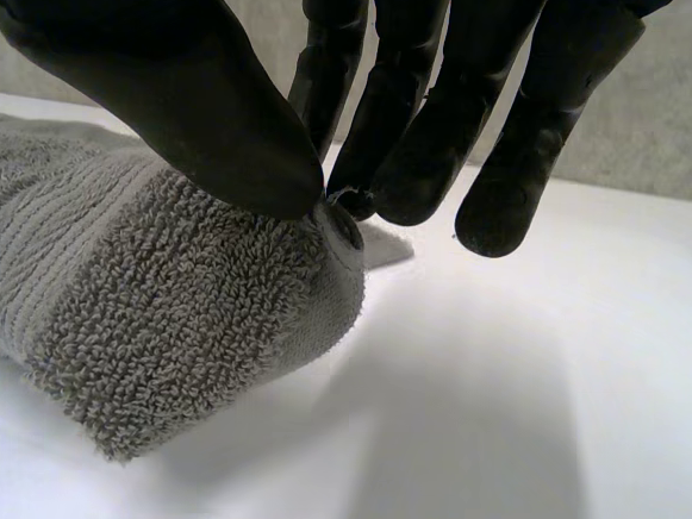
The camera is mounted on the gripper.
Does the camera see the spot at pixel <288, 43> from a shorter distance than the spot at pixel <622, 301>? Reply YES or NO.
NO
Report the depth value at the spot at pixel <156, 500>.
144 mm from the camera.
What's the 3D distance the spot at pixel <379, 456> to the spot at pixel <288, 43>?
approx 585 mm
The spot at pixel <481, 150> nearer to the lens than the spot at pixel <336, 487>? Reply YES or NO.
NO
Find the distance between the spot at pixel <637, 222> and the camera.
Looks like 452 mm.
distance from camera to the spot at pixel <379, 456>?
Close to 167 mm.
